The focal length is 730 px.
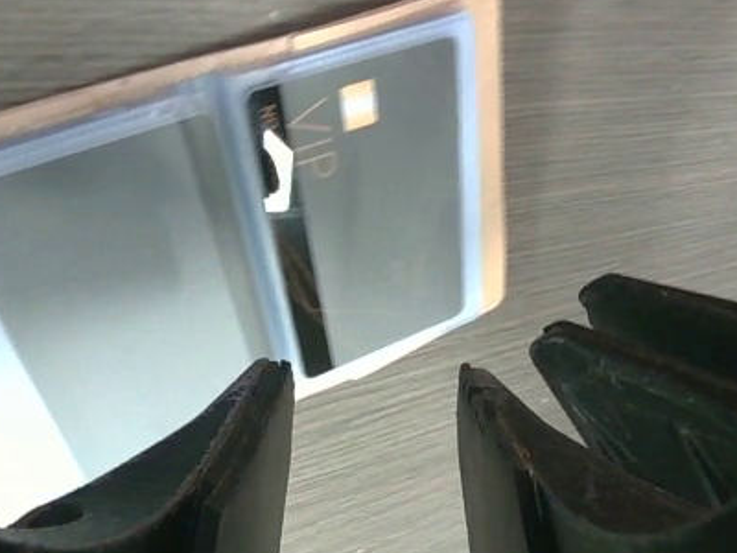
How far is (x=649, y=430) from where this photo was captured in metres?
0.156

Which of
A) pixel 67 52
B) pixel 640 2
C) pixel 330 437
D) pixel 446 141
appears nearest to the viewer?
pixel 67 52

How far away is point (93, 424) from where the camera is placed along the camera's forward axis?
0.179 meters

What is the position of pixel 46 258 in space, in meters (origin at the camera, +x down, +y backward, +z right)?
(-0.004, -0.155, -0.068)

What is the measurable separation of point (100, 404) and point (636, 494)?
0.453 feet

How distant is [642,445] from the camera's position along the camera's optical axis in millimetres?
160

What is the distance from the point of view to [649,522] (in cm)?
6.6

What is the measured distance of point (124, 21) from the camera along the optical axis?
14.6cm

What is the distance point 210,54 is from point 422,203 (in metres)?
0.068

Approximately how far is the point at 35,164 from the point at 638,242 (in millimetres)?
208

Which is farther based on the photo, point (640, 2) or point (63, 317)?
point (640, 2)

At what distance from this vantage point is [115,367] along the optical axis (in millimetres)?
174

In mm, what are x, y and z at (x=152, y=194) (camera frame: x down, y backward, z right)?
(-18, -159, -47)

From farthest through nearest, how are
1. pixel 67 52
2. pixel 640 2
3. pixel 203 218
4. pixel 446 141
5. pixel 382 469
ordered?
pixel 382 469 > pixel 640 2 > pixel 446 141 > pixel 203 218 > pixel 67 52

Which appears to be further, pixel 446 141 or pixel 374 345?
pixel 374 345

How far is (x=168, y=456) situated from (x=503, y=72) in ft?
0.479

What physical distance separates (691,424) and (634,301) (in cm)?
4.0

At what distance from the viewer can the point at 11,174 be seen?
0.472ft

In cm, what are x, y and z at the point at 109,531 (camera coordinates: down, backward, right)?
(2.3, -6.4, -2.3)

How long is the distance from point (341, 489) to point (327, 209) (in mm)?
114

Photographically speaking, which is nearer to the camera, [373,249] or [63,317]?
[63,317]

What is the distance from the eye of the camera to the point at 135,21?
0.147 m

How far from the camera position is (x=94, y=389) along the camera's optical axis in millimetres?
175
